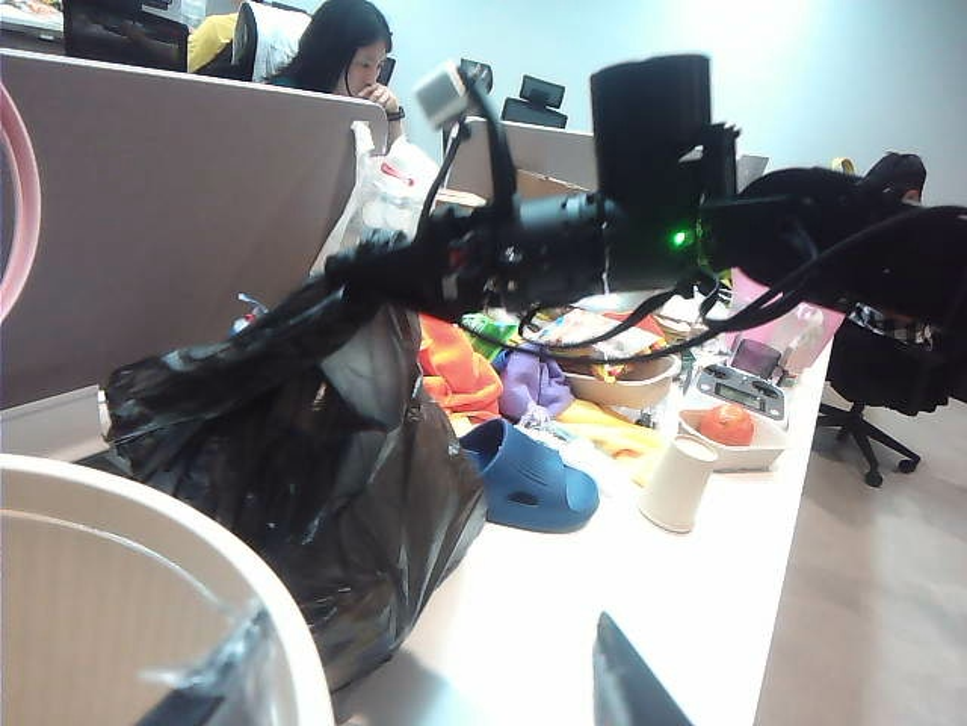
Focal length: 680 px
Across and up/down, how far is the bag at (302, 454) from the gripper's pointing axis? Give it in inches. It's 4.4 inches left and 6.8 inches down.
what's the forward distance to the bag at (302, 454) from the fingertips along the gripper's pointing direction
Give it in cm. The bag at (302, 454) is 27.7 centimetres ahead.
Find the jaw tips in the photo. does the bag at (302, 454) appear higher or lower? The bag at (302, 454) is higher in the photo.
